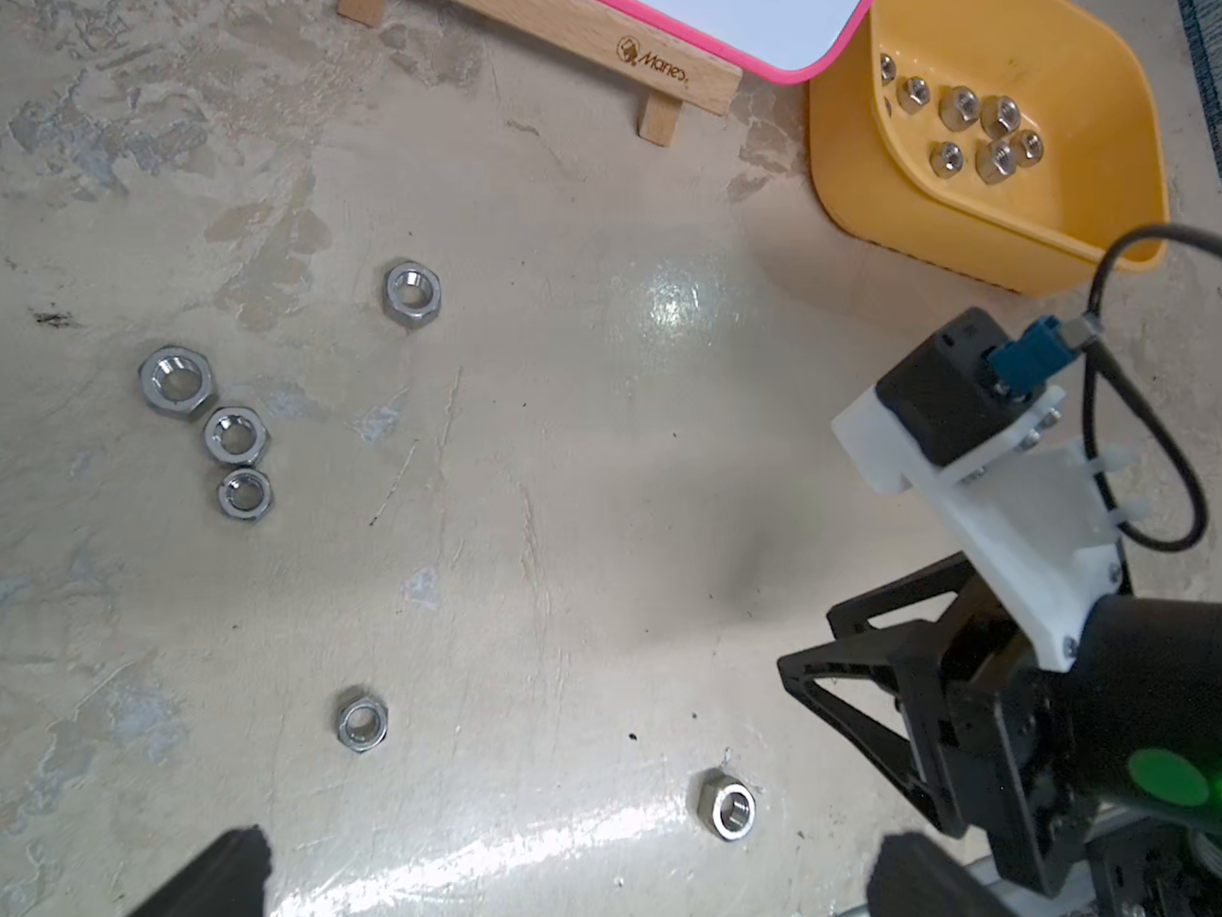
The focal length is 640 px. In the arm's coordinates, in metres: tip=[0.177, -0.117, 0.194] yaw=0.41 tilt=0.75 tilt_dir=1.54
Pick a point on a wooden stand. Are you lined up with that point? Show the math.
Wooden stand: at (584, 19)
Going straight down, the gripper lands at: (415, 720)
Error right in the picture ~ 0.049 m
Error up in the picture ~ 0.274 m
Picture right, in the arm's axes = (cos(yaw), sin(yaw)) = (cos(0.41), sin(0.41)) = (0.917, 0.399)
Picture up, in the arm's axes = (-sin(yaw), cos(yaw)) = (-0.399, 0.917)
Move = error right * picture right + error up * picture up = 0.049 * (0.917, 0.399) + 0.274 * (-0.399, 0.917) = (-0.064, 0.271) m
New position = tip + move = (0.177, -0.117) + (-0.064, 0.271) = (0.113, 0.154) m
Length of the move = sqrt((-0.064)**2 + 0.271**2) = 0.278 m
Lined up (within 0.02 m)? 0.278 >= 0.02, so no
